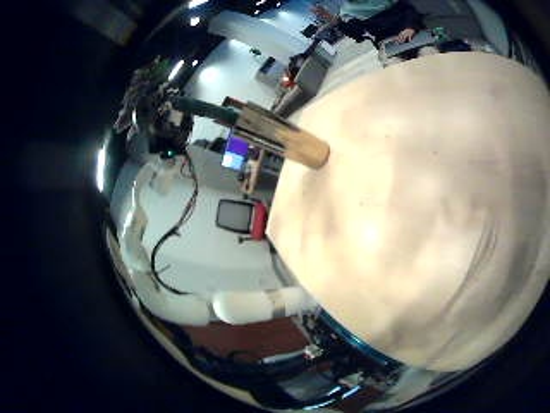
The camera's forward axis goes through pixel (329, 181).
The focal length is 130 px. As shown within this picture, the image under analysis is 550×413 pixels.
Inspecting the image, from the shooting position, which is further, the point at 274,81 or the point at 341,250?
the point at 274,81

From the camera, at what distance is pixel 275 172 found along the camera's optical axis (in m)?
2.382

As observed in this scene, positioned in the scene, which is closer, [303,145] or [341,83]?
[303,145]

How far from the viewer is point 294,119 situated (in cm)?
295.8

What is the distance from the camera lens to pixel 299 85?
7.238 feet

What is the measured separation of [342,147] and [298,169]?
249 mm

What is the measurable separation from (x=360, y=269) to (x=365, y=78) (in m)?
0.598

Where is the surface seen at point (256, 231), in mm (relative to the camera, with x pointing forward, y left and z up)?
(1422, 923, -623)

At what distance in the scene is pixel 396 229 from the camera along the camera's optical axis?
0.701 feet

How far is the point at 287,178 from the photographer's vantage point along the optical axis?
603mm

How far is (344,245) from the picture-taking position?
0.932ft

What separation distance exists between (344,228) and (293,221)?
0.252 meters

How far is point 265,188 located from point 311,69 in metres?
2.682

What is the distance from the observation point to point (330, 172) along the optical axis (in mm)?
389

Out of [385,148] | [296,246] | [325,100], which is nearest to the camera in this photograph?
[385,148]

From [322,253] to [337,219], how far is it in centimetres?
11.0

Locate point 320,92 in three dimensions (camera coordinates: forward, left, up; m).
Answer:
(2.369, 0.208, 1.886)

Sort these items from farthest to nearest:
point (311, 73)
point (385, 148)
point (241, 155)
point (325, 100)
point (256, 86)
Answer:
point (256, 86) > point (311, 73) > point (241, 155) > point (325, 100) > point (385, 148)

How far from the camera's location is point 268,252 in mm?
2078

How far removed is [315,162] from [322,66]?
3.450 m

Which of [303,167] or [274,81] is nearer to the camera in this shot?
[303,167]

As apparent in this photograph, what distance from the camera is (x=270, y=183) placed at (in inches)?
91.37

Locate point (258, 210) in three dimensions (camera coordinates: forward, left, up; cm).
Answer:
(155.7, 95.5, -38.5)
